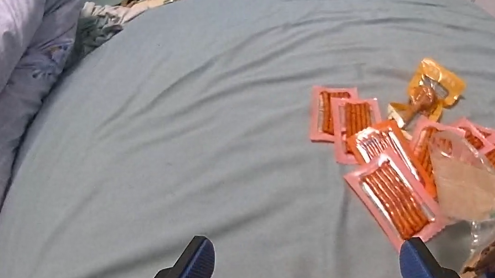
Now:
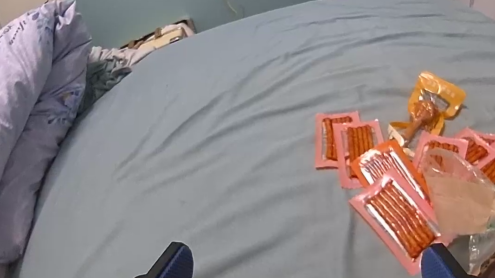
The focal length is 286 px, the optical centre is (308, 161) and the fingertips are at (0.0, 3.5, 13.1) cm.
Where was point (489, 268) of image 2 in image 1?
[489, 256]
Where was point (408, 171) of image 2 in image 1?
[405, 153]
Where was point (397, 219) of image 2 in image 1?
[392, 199]
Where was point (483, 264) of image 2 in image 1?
[483, 251]
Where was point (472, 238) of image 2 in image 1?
[474, 224]
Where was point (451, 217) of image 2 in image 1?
[454, 200]
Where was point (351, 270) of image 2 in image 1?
[342, 247]
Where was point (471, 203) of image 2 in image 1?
[475, 189]
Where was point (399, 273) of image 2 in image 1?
[390, 254]
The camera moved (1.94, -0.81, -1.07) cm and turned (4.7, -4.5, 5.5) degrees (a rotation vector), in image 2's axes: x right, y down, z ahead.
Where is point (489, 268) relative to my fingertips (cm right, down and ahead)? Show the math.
In image 1: (489, 256)
Lens distortion: significant, but it mostly cancels in the depth
Corrected for the turn = (489, 256) rotated by (-4.7, 4.5, -5.5) degrees = (539, 268)
Disparity in x = 539 - 489 = 50 px
Pixels from centre = 539 - 308 = 231 px
Depth = (focal length × move right - pixels from centre × move ahead) / disparity = (286 × 1.94 - 231 × (-1.07)) / 50 = (554.84 - (-247.17)) / 50 = 802.01 / 50 = 16.0 cm
Right of the camera ≈ 12.6 cm
Down from the camera ≈ 7.5 cm
Offset = (right, down, depth) - fingertips = (12.6, 7.5, 16.0) - (0.0, 3.5, 13.1) = (12.6, 4.0, 2.9) cm
Between the fingers? no
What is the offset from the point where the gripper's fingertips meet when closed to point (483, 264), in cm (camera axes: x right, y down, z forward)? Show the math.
In image 1: (483, 251)
Lens distortion: significant, but it mostly cancels in the depth
Corrected for the turn = (483, 251) rotated by (-4.7, 4.5, -5.5) degrees = (531, 263)
Disparity in x = 531 - 483 = 48 px
Pixels from centre = 531 - 308 = 223 px
Depth = (focal length × move right - pixels from centre × move ahead) / disparity = (286 × 1.94 - 223 × (-1.07)) / 48 = (554.84 - (-238.61)) / 48 = 793.45 / 48 = 16.5 cm
Right of the camera ≈ 12.4 cm
Down from the camera ≈ 7.2 cm
Offset = (right, down, depth) - fingertips = (12.4, 7.2, 16.5) - (0.0, 3.5, 13.1) = (12.4, 3.7, 3.4) cm
Between the fingers? no
